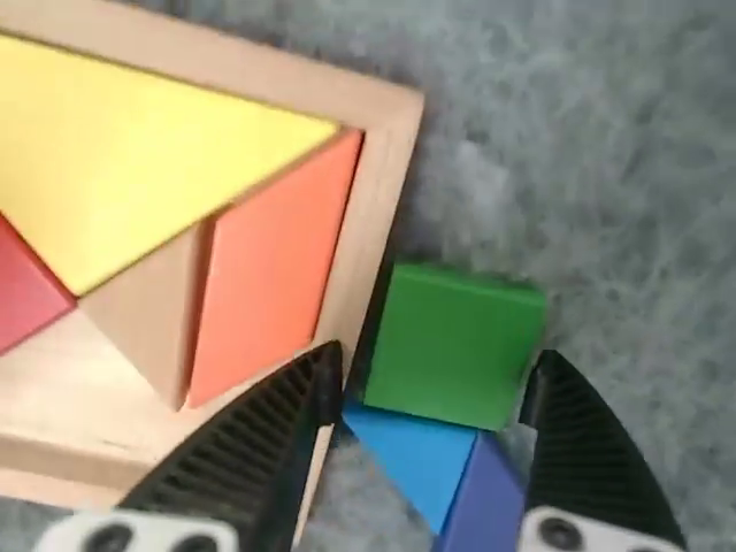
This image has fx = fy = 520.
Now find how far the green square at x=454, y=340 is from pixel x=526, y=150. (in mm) ~45 millimetres
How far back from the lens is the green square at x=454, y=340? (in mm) ~119 millimetres
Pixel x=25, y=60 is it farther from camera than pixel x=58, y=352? nope
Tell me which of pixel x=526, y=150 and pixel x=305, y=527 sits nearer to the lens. pixel x=526, y=150
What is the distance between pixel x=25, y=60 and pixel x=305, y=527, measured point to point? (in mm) ~133 millimetres
